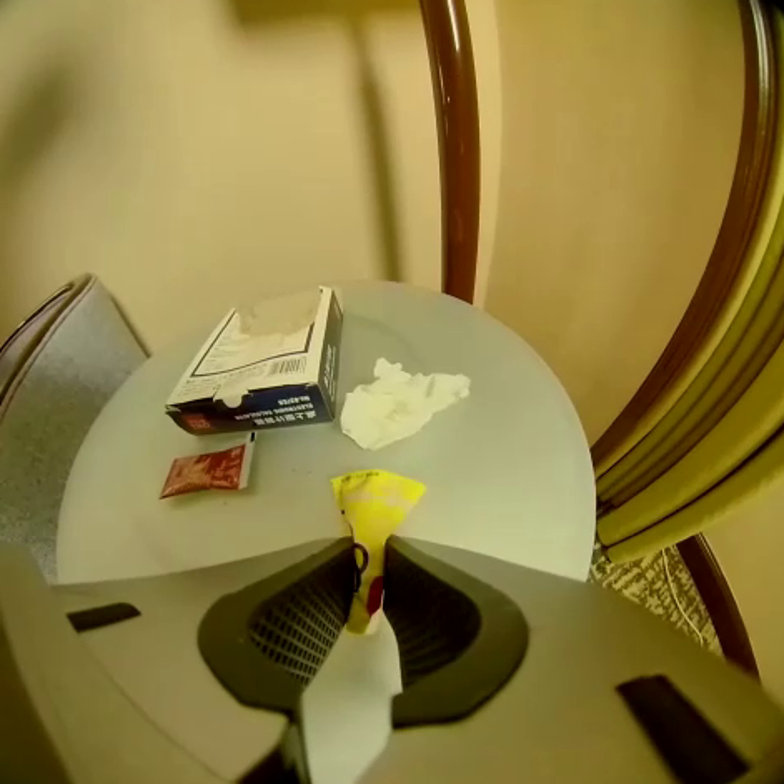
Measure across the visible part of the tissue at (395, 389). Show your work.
Actual size ≈ 5.3 cm
Opposite edges: (376, 362), (422, 427)
Size in the image = √((422 - 376)² + (427 - 362)²) = 80 px
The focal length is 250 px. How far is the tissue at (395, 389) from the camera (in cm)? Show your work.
Distance = focal length × actual size / size in the image = 250 × 5.3 / 80 = 16.6 cm
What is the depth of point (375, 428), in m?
0.160
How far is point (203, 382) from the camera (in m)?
0.170
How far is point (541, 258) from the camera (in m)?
0.520
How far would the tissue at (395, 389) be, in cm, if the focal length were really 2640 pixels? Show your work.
Distance = focal length × actual size / size in the image = 2640 × 5.3 / 80 = 174.9 cm
